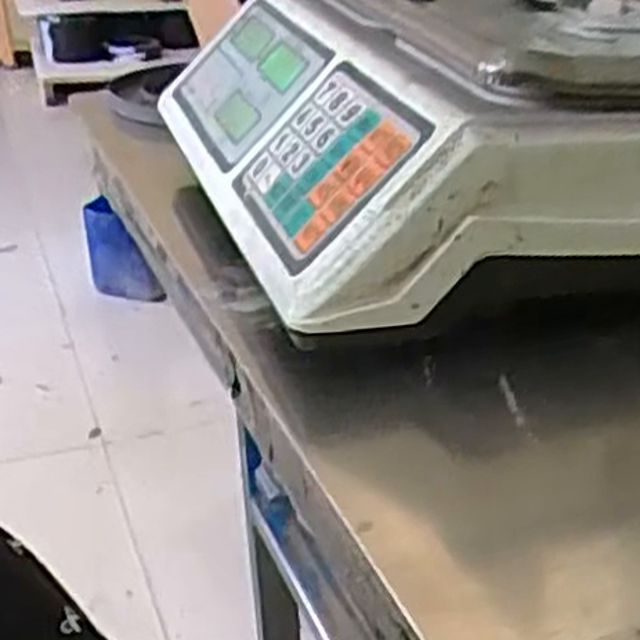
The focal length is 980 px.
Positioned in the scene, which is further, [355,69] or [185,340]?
[185,340]

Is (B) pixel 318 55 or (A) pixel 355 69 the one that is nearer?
(A) pixel 355 69

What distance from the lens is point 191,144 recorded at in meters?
0.566

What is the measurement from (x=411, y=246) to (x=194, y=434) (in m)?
1.464

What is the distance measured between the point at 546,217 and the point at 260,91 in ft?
0.685

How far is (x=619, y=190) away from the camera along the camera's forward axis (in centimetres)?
39.8

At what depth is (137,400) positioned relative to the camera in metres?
1.856

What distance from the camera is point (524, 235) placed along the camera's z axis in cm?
39.3

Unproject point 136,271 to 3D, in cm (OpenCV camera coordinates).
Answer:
(-39.0, -9.8, 216.2)

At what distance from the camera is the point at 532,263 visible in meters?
0.400

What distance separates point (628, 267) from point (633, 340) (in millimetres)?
44

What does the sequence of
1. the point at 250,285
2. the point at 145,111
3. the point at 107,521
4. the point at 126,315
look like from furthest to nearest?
1. the point at 126,315
2. the point at 107,521
3. the point at 145,111
4. the point at 250,285

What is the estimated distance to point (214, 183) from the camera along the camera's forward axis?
1.686 feet

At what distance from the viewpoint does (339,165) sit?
1.393 feet

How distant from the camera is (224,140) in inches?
21.63

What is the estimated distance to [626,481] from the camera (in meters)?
0.464

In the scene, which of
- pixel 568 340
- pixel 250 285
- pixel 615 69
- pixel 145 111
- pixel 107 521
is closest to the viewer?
pixel 615 69

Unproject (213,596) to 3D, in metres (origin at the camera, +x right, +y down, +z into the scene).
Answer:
(-0.154, 0.396, 1.382)

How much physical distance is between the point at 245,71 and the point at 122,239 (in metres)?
1.628

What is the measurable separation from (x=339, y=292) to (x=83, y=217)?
1.981 metres

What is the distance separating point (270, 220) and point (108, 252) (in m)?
1.819

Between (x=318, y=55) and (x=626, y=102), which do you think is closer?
(x=626, y=102)

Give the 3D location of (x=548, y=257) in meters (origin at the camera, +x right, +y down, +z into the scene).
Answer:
(0.094, -0.026, 0.401)
